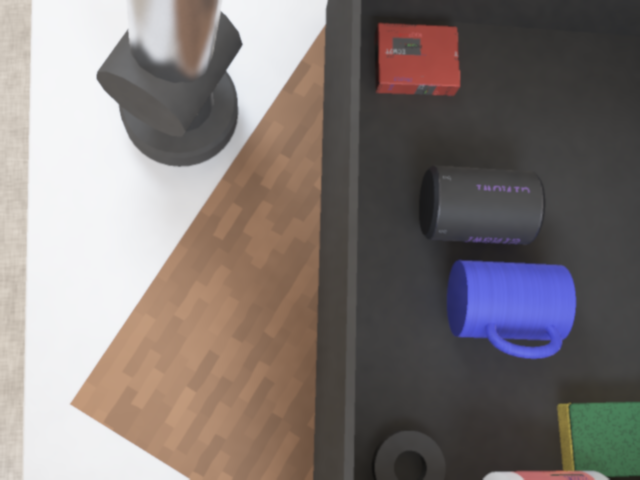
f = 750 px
**Question:** I'd like the distance from the camera to the can located at x=481, y=205. (Unit: cm)
**Answer:** 72.2

**Question:** I need to know which of the spot at x=330, y=374 and the spot at x=492, y=426 is farther from the camera.
**Answer:** spot at x=492, y=426

**Question:** How much distance separates the camera from the mug located at x=511, y=304 in cm?
**Answer:** 70.3

**Question:** Camera-to-box located at x=416, y=59 range in cm?
**Answer:** 80.2

**Question:** Looking at this photo, what's the depth of the spot at x=176, y=87 in cm?
**Answer:** 63.1

**Question:** Quick one: depth of the spot at x=336, y=167 in cm?
**Answer:** 65.2

